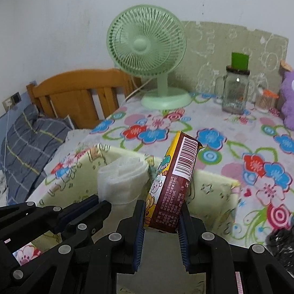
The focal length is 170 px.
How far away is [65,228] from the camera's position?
0.11 m

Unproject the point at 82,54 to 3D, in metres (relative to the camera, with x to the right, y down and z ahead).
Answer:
(-0.324, -0.464, 0.679)

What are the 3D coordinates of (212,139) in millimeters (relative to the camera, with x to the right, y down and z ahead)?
(150, -19, 359)

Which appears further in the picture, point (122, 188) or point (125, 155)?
point (125, 155)

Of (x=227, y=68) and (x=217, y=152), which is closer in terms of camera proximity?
(x=217, y=152)

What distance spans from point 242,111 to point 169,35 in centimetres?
29.9

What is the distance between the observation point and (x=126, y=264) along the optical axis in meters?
0.06

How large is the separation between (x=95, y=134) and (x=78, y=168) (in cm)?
25.2

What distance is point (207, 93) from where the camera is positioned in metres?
0.58

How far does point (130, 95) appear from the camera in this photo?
0.67 metres

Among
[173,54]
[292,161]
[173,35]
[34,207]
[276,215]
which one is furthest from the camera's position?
[173,54]

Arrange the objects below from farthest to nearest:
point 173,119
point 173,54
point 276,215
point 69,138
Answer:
point 69,138 → point 173,119 → point 173,54 → point 276,215

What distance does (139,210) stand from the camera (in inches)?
4.02

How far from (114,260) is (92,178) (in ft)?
0.57

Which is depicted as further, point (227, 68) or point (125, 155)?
point (227, 68)

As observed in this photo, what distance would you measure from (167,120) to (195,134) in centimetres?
9.7

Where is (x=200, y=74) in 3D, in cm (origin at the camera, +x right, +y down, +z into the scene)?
(19.1, -27.4, 54.8)

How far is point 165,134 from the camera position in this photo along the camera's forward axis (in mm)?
396

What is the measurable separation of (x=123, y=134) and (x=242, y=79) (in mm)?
360

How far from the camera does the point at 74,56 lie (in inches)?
27.79

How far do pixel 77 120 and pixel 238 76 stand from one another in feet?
2.91

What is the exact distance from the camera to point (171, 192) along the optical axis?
100 millimetres

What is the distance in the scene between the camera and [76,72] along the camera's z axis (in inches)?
28.60
